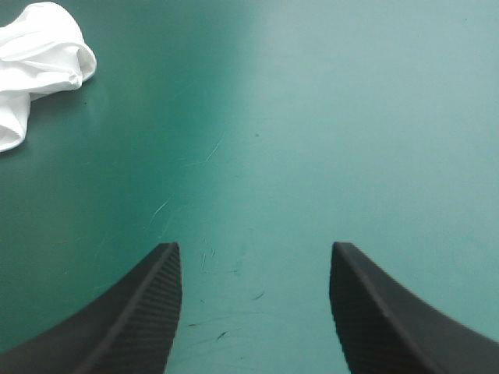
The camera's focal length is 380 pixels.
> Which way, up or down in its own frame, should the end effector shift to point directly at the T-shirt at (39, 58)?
up
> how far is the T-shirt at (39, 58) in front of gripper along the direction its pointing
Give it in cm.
29 centimeters
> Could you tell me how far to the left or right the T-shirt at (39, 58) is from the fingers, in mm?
left 205 millimeters
